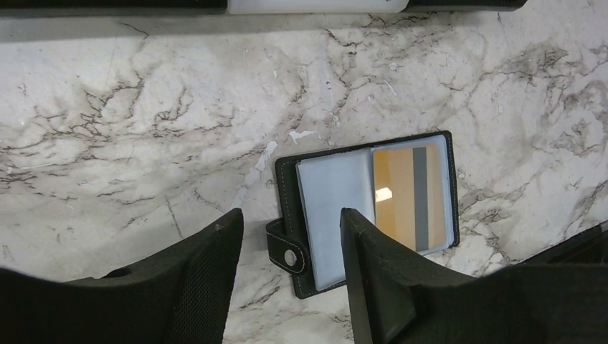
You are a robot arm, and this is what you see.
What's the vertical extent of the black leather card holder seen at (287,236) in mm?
47

